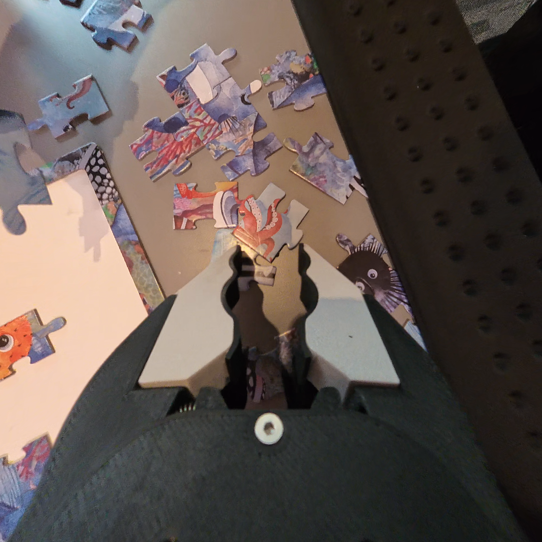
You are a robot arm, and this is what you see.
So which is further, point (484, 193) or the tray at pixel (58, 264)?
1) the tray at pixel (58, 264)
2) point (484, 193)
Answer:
1
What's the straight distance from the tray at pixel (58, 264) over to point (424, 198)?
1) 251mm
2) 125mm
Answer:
1
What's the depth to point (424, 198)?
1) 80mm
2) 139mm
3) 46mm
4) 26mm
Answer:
2
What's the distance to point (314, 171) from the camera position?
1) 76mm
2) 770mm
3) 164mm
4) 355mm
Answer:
3
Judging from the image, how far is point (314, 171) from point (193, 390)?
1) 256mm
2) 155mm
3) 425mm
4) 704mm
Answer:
2
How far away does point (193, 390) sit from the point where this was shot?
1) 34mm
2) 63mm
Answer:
2
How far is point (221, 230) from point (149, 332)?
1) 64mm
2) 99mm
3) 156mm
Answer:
2
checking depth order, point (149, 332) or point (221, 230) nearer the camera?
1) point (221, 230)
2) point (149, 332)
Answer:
2
